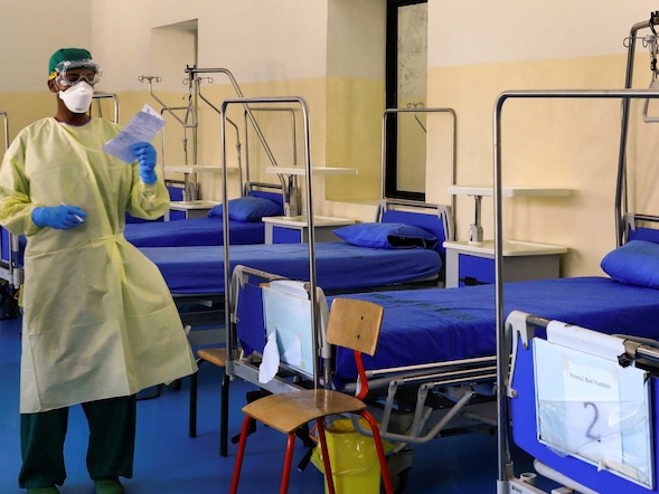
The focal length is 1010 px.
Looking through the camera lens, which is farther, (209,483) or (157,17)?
(157,17)

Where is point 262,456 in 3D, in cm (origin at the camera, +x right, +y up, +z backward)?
(-26, -81, -388)

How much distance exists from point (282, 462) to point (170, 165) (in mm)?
4824

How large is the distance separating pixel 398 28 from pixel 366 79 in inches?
16.0

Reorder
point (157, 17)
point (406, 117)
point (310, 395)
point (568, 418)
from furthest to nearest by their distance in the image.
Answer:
point (157, 17) → point (406, 117) → point (310, 395) → point (568, 418)

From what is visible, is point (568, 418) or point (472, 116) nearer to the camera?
point (568, 418)

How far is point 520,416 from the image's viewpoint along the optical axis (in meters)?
2.42

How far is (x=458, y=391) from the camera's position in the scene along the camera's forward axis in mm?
3491

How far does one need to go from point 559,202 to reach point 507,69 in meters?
0.77

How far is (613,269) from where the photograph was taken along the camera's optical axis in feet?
14.5

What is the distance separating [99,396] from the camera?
335 cm

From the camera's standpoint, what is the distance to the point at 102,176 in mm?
3370

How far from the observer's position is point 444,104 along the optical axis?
5.76m

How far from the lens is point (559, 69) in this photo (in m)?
5.00

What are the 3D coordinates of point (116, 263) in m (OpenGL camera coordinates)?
(-0.72, -0.05, -3.38)

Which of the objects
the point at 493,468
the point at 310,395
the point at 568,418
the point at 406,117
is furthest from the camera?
the point at 406,117

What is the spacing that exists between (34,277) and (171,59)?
5667mm

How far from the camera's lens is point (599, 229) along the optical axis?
489 cm

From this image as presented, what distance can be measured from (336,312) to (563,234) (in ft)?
7.34

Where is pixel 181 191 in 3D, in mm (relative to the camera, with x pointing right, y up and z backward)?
(-1236, 463, -8381)

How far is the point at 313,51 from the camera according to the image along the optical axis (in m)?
6.64

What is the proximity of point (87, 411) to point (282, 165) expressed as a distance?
3942 millimetres

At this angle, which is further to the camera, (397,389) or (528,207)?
(528,207)
